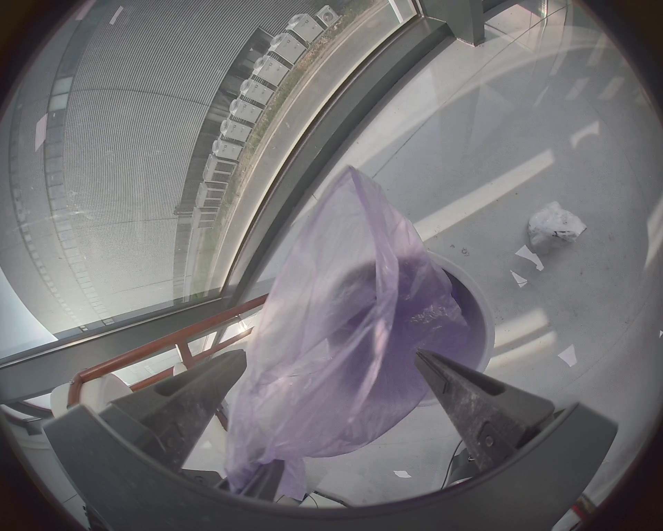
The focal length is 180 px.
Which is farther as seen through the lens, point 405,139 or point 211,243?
point 211,243

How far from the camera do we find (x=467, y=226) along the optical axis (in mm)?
317

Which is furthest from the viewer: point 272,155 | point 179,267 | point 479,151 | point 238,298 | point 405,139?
point 238,298

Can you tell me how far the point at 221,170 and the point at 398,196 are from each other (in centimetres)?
43.4

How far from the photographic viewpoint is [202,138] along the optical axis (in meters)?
0.274

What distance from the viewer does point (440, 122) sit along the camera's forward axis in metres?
0.295

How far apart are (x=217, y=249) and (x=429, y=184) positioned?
69.3 centimetres

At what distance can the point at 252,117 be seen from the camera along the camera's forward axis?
0.998ft

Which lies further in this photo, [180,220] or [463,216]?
[180,220]

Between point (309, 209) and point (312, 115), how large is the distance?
0.869 ft

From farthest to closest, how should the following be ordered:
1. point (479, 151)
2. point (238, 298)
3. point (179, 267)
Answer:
1. point (238, 298)
2. point (179, 267)
3. point (479, 151)

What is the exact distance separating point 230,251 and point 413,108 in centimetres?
75.4

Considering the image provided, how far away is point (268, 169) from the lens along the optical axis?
0.459 m

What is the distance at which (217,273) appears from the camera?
0.709m

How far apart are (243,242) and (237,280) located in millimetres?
200

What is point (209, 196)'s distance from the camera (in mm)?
405

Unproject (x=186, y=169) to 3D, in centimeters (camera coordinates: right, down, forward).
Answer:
(-32.1, -21.5, 30.4)

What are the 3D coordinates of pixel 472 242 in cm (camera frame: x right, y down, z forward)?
(29.9, -4.9, 31.6)

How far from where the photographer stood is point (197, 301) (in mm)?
763

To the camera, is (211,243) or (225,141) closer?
(225,141)

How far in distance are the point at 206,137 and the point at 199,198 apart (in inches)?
6.56

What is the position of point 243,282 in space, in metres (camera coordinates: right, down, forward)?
(-0.394, 0.077, 0.767)

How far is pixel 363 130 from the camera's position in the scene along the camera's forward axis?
39.6cm
